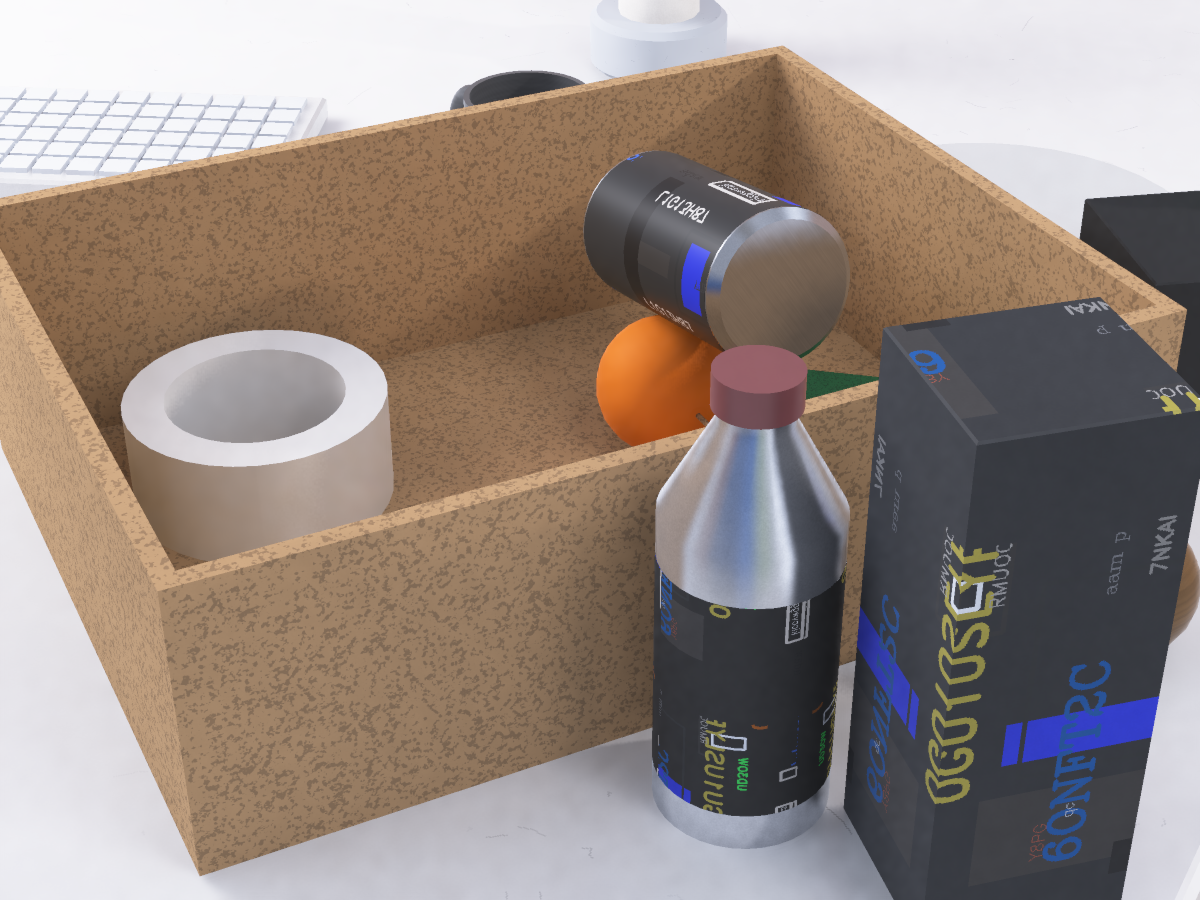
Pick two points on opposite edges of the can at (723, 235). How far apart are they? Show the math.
True span ≈ 6.4 cm
Endpoints: (684, 329), (746, 183)
Span in the image = sqrt((746 - 684)^2 + (329 - 183)^2) = 159 px
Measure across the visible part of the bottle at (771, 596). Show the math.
True span ≈ 6.1 cm
Endpoints: (654, 592), (843, 600)
Span in the image = sqrt((843 - 654)^2 + (600 - 592)^2) = 189 px
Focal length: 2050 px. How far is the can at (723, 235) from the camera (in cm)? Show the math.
Depth = focal length * true span / span in the image = 2050 * 6.4 / 159 = 82.5 cm
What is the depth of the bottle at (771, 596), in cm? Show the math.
Depth = focal length * true span / span in the image = 2050 * 6.1 / 189 = 66.2 cm
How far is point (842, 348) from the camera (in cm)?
98.8
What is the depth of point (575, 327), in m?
1.006
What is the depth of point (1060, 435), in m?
0.567
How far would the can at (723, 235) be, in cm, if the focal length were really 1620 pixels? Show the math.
Depth = focal length * true span / span in the image = 1620 * 6.4 / 159 = 65.2 cm
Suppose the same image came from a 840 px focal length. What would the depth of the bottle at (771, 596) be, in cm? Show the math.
Depth = focal length * true span / span in the image = 840 * 6.1 / 189 = 27.1 cm
